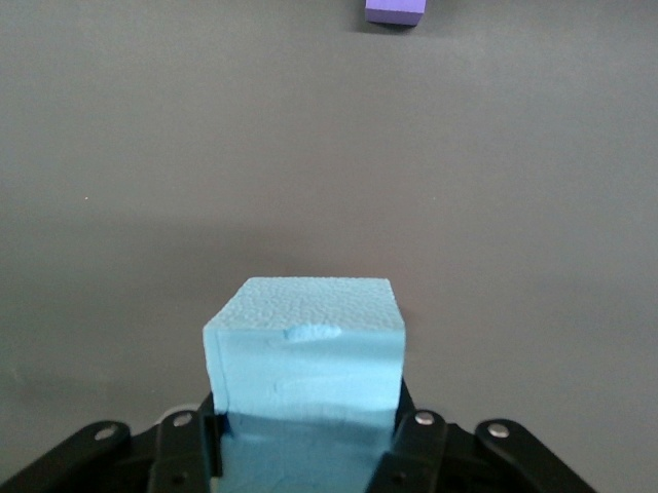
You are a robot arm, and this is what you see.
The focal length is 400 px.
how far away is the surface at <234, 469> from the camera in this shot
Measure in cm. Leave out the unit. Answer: 12.4
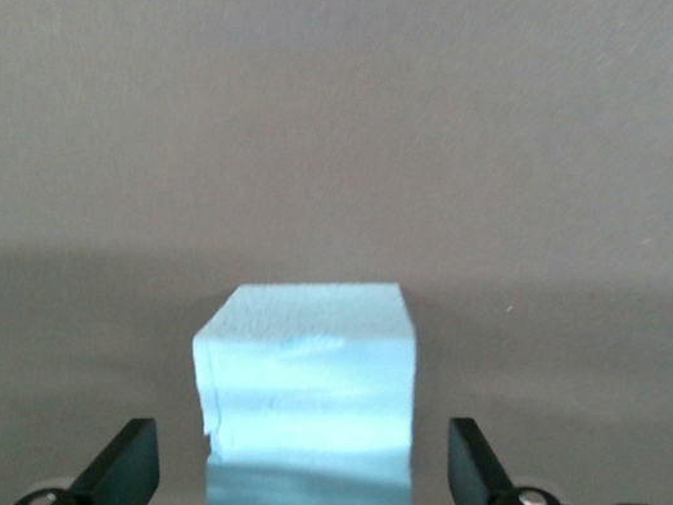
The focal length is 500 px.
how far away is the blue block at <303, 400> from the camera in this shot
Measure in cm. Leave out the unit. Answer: 13.0
